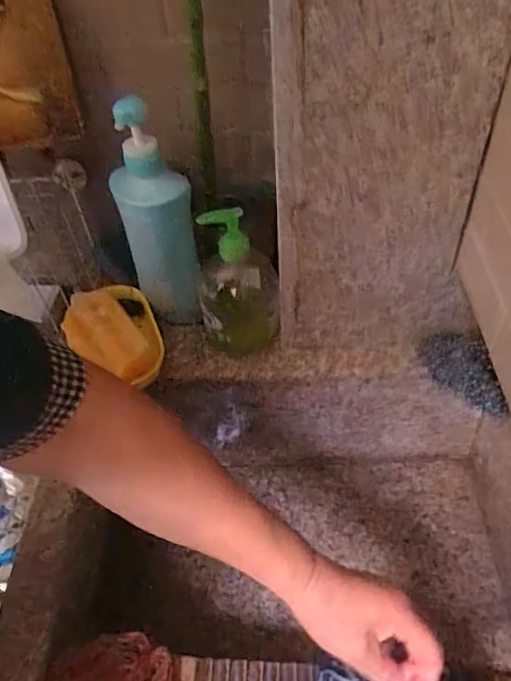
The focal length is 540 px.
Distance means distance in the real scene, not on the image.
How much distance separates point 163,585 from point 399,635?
1.138 feet

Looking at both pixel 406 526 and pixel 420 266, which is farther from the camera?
pixel 406 526

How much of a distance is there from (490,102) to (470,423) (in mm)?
385

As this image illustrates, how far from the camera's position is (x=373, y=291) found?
556mm

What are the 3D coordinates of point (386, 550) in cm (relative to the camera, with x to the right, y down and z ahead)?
(16.6, 26.7, 69.0)

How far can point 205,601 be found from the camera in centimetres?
66.1

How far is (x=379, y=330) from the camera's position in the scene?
58.7 cm

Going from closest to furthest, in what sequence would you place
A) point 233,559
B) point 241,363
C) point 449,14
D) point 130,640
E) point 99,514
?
point 449,14
point 233,559
point 130,640
point 241,363
point 99,514

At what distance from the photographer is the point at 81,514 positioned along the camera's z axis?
27.06 inches

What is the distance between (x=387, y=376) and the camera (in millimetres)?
607

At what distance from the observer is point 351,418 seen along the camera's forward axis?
68.6cm

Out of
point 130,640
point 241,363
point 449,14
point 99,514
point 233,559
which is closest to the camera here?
point 449,14

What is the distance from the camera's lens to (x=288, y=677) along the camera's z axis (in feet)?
1.717

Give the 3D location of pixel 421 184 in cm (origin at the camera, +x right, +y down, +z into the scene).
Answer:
(14.7, -13.8, 48.0)

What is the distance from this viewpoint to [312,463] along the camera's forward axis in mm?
759

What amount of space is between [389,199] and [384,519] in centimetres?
43.2

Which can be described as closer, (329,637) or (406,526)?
(329,637)

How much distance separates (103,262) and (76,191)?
0.106 metres

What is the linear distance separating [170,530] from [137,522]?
0.026 m

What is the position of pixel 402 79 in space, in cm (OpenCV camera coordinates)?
(11.0, -19.6, 40.7)

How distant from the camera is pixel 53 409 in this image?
328 millimetres

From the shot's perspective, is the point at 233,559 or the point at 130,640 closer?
the point at 233,559

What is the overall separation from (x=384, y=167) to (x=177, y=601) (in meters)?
0.550
